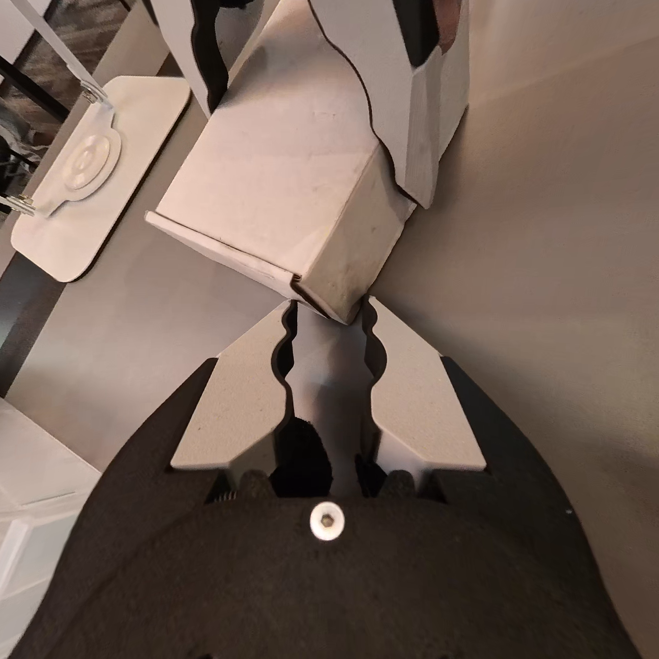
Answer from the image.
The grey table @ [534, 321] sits 12.5 centimeters from the camera.
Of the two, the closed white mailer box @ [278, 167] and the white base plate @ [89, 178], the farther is the white base plate.
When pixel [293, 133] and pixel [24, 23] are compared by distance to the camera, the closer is pixel [293, 133].
